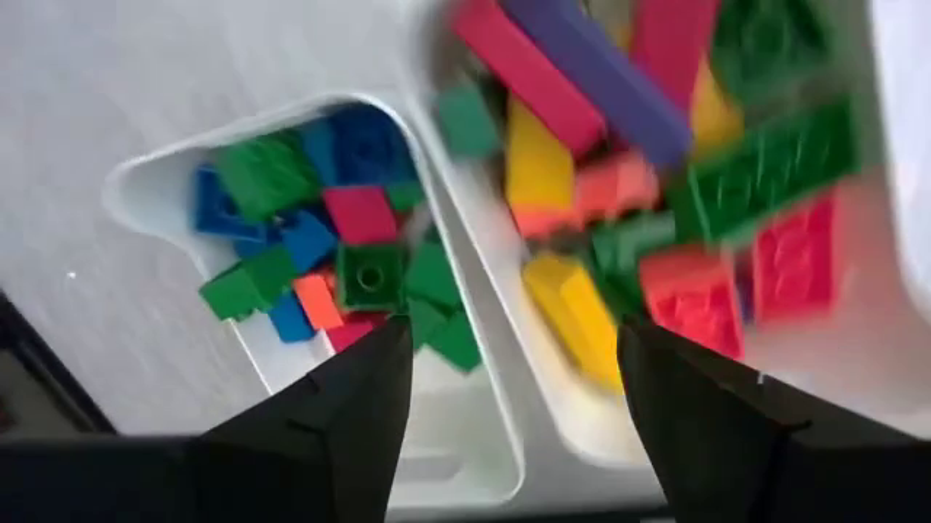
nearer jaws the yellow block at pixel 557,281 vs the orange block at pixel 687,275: The yellow block
